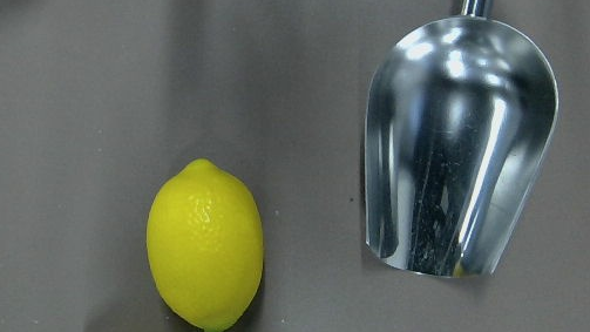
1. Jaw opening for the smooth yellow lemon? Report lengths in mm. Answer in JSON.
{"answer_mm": 71}
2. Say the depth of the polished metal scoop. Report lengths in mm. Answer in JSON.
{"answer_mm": 303}
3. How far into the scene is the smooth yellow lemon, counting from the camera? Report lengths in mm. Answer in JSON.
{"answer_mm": 275}
